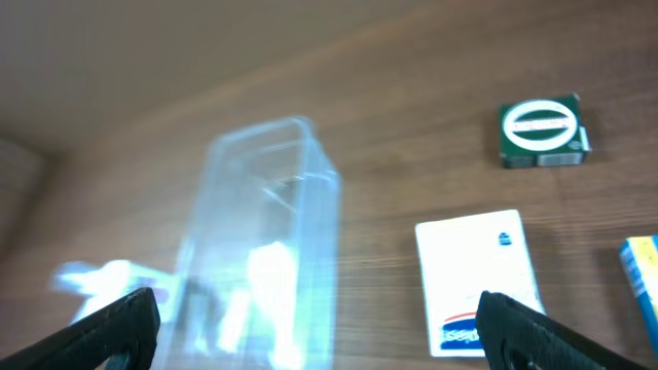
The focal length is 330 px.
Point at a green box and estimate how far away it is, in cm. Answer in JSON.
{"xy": [545, 142], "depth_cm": 30.1}
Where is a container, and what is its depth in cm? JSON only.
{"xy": [257, 266], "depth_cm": 40.9}
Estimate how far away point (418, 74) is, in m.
0.439
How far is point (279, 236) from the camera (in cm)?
41.6
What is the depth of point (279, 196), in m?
0.447
